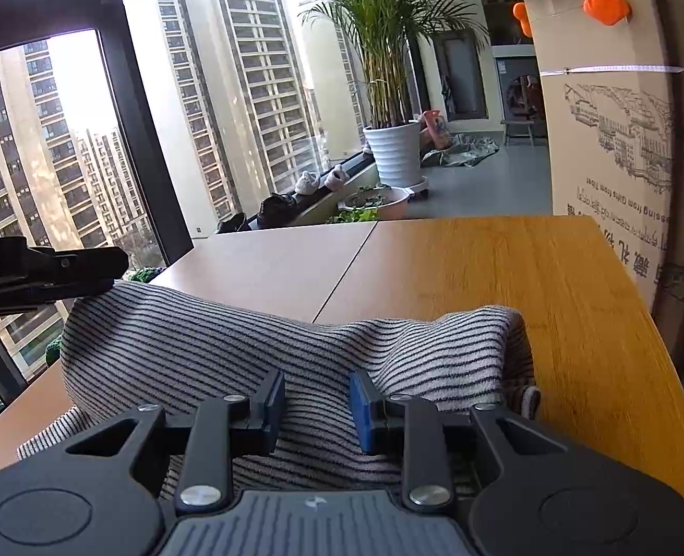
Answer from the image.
What depth would a depth sensor at the camera report for pixel (518, 26)? Measure in inches. -> About 116.7 inches from the camera.
In terms of distance from the camera, does pixel (494, 457) exceed pixel (19, 302)? Yes or no? -> no
what is distance between pixel (518, 26) and pixel (494, 457)
Measure in inches. -> Estimated: 166.2 inches.
I want to know how far pixel (429, 293) is from the camera. Measure in inches. -> Depth: 12.2 inches.
Estimate depth: pixel (559, 312). Measure in inches. -> Somewhere near 9.8 inches.
Report the depth value at pixel (445, 504). Measure in inches. -> 2.1 inches or so.
Depth of pixel (543, 191) from the viewer? Measure in inches. -> Estimated at 75.4 inches.
